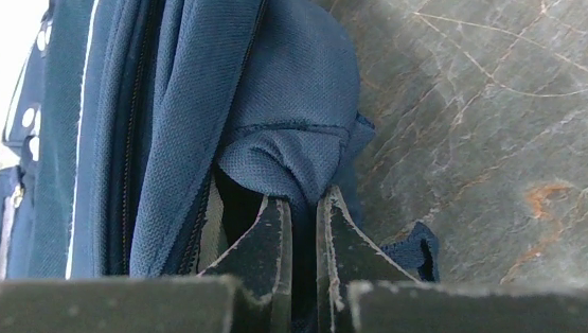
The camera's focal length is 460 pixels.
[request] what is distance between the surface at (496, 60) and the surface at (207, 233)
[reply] roughly 164mm
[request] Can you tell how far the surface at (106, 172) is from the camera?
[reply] I'd say 140mm.
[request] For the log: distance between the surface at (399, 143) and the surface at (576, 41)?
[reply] Close to 97mm.
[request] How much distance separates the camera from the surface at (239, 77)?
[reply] It's about 138mm away.
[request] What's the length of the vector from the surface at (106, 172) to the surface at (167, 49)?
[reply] About 41mm apart.
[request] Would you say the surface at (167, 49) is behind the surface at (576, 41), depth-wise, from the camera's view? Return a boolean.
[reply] False
